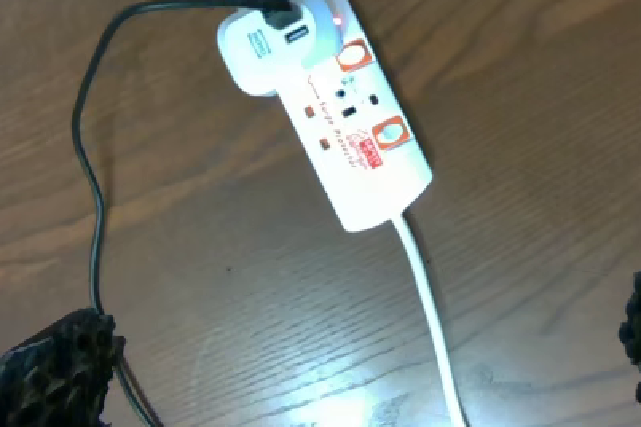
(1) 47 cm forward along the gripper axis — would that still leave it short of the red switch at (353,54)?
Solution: no
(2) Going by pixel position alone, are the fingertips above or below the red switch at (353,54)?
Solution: below
